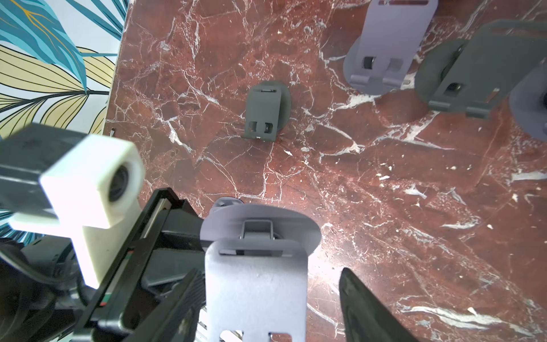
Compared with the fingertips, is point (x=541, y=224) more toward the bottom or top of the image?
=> top
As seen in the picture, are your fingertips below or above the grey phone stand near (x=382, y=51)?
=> below
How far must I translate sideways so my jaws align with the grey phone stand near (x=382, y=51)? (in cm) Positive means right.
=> +12.6
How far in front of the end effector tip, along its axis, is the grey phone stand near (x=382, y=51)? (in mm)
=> 186
